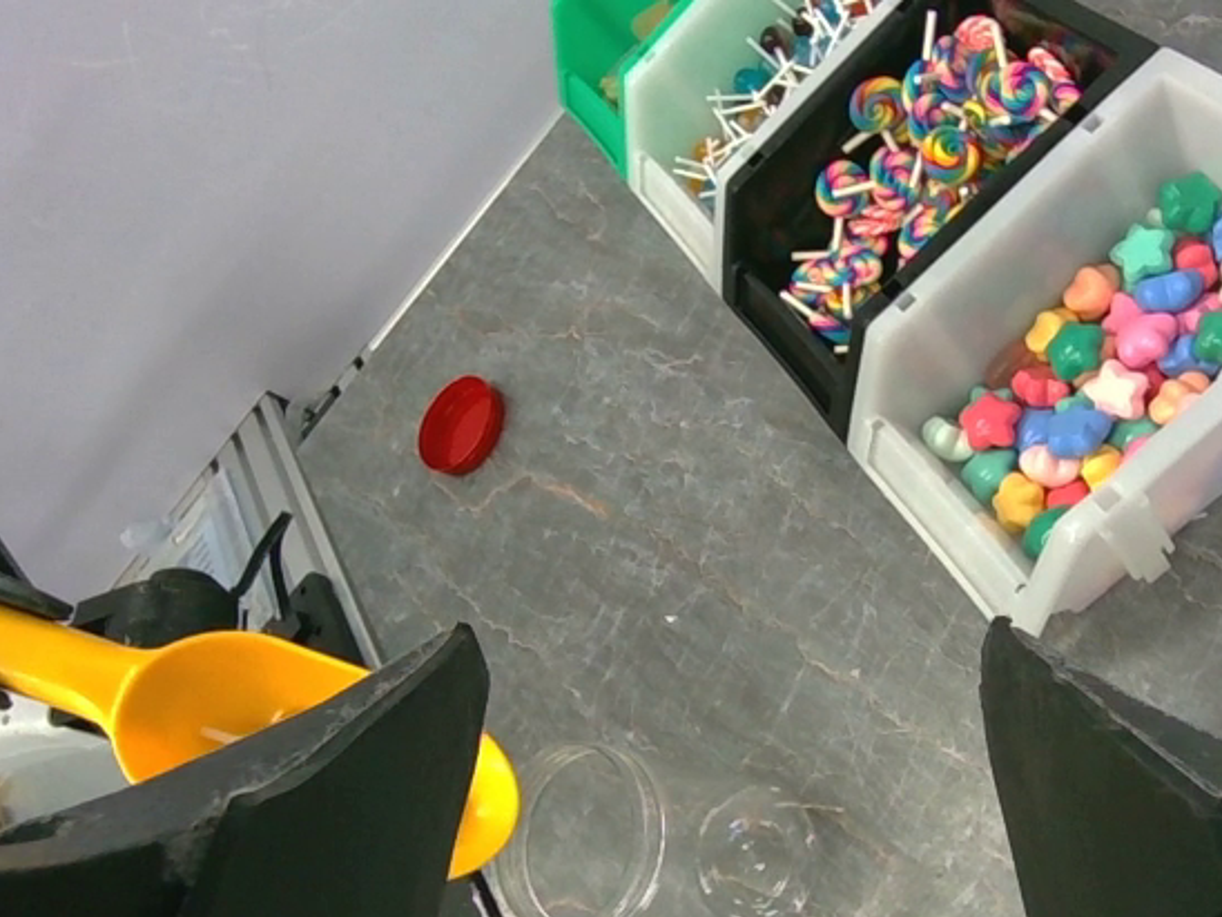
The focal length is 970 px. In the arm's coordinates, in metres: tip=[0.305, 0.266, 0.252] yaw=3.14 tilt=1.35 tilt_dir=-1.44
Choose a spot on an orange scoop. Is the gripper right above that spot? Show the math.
Orange scoop: pixel (197, 692)
Where the gripper would land: (1090, 827)
Gap right in the image: about -0.208 m
Gap up in the image: about 0.031 m
Image right, in the arm's axes = (cos(yaw), sin(yaw)) = (cos(3.14), sin(3.14)) = (-1.000, 0.002)
Image up, in the arm's axes = (-sin(yaw), cos(yaw)) = (-0.002, -1.000)
Move = gap right * image right + gap up * image up = -0.208 * (-1.000, 0.002) + 0.031 * (-0.002, -1.000) = (0.208, -0.031) m
New position = tip + move = (0.305, 0.266) + (0.208, -0.031) = (0.513, 0.235) m
Length of the move = sqrt(0.208^2 + (-0.031)^2) = 0.210 m
Lined up (within 0.02 m)? 0.210 >= 0.02, so no
